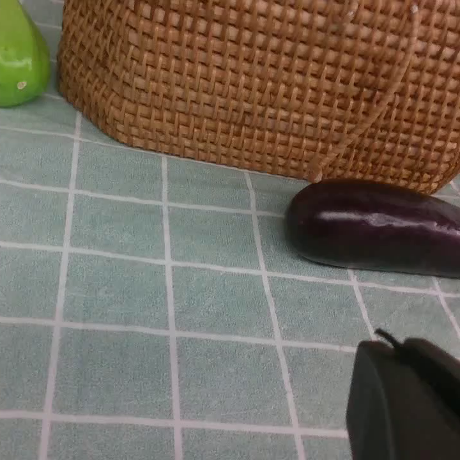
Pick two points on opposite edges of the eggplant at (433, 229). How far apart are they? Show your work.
Real span ≈ 4.0 cm
Endpoints: (426, 275), (438, 198)
Span in the image = √((438 − 426)² + (275 − 198)²) = 78 px
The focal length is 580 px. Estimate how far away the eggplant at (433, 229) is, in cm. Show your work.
Depth = focal length × real span ÷ span in the image = 580 × 4.0 ÷ 78 = 29.7 cm
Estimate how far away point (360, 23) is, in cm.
26.7
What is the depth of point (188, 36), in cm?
28.0
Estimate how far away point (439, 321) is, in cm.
29.5
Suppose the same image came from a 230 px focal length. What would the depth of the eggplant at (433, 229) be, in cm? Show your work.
Depth = focal length × real span ÷ span in the image = 230 × 4.0 ÷ 78 = 11.8 cm
